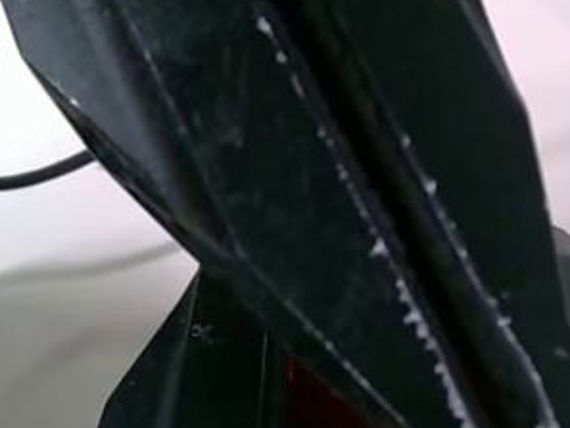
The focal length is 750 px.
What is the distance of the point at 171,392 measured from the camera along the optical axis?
65 millimetres

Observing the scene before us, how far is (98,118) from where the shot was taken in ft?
0.20

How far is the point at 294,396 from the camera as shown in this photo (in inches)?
2.96

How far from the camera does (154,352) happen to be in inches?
2.78

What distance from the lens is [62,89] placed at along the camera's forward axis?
62 millimetres

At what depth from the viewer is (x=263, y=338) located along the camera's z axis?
0.07 m
